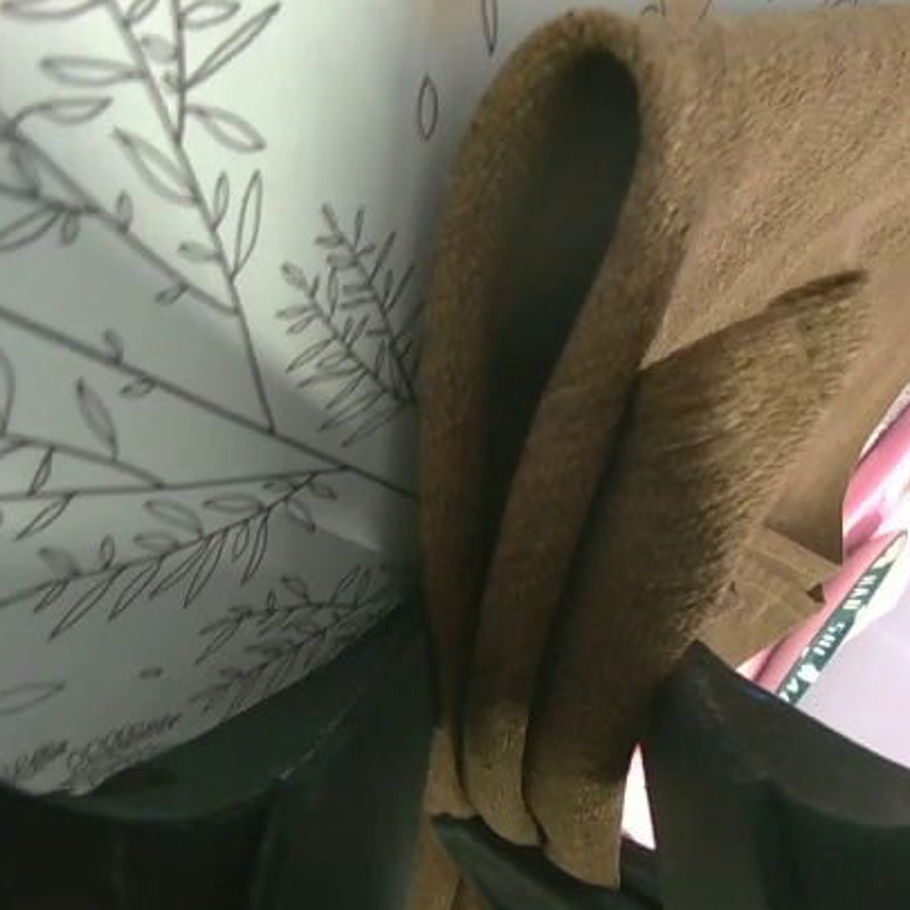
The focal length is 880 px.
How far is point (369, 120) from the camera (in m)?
0.084
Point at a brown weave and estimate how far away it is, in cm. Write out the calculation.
Position in the image: (762, 230)
Endpoints: (440, 715), (844, 9)
Size in the image = √((844 − 440)² + (715 − 9)²) = 813 px
Physical size ≈ 11.8 cm
Depth = focal length × physical size / size in the image = 880 × 11.8 / 813 = 12.8 cm
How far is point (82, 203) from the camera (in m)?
0.068
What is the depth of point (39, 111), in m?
0.062
